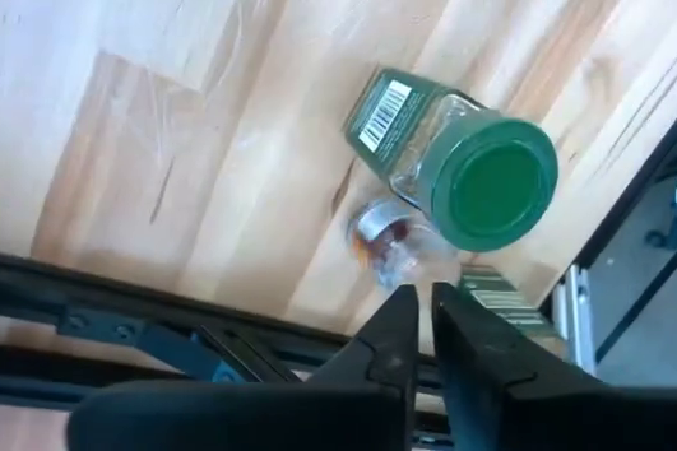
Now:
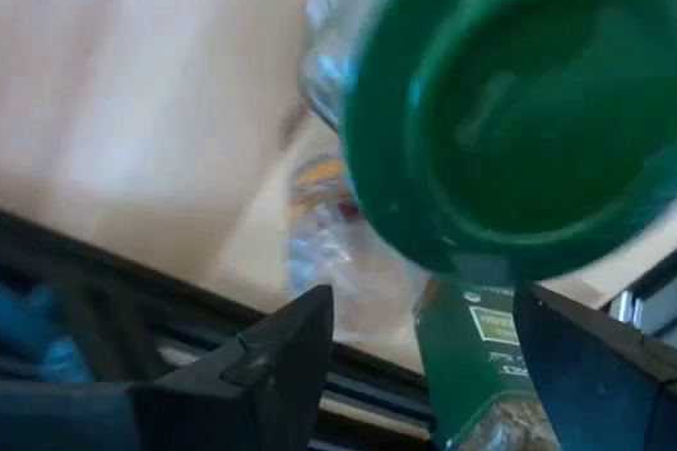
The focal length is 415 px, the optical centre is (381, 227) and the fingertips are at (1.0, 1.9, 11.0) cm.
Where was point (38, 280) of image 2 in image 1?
[192, 331]
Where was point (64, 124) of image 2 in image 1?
[197, 224]
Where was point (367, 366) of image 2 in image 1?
[430, 362]
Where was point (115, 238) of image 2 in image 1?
[227, 295]
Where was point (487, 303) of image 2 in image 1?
[483, 287]
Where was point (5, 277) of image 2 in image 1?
[176, 329]
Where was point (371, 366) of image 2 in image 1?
[432, 362]
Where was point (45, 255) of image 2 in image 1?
[194, 313]
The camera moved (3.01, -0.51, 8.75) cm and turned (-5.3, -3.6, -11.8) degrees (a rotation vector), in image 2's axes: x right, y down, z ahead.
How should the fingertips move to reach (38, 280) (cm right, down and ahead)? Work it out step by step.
In image 1: (192, 331)
Lens distortion: small
Corrected for the turn = (192, 331) rotated by (5.3, 3.6, 11.8) degrees = (212, 253)
Parallax in x = 212 − 38 = 174 px
Pixels from centre = 212 − 381 = -169 px
Depth = (focal length × move right − pixels from centre × move ahead) / parallax = (415 × 3.01 − (-169) × 8.75) / 174 = (1249.15 − (-1478.75)) / 174 = 2727.9 / 174 = 15.7 cm
Right of the camera ≈ -13.2 cm
Down from the camera ≈ 2.1 cm
From the fingertips = (right, down, depth) − fingertips = (-13.2, 2.1, 15.7) − (1.0, 1.9, 11.0) = (-14.2, 0.2, 4.7) cm
Would the fingertips close on that exact spot? no
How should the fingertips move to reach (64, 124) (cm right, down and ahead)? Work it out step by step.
In image 1: (197, 224)
Lens distortion: small
Corrected for the turn = (197, 224) rotated by (5.3, 3.6, 11.8) degrees = (234, 152)
Parallax in x = 234 − 64 = 170 px
Pixels from centre = 234 − 381 = -147 px
Depth = (focal length × move right − pixels from centre × move ahead) / parallax = (415 × 3.01 − (-147) × 8.75) / 170 = (1249.15 − (-1286.25)) / 170 = 2535.4 / 170 = 14.9 cm
Right of the camera ≈ -11.6 cm
Down from the camera ≈ -3.8 cm
From the fingertips = (right, down, depth) − fingertips = (-11.6, -3.8, 14.9) − (1.0, 1.9, 11.0) = (-12.6, -5.7, 3.9) cm
Would the fingertips close on that exact spot? no
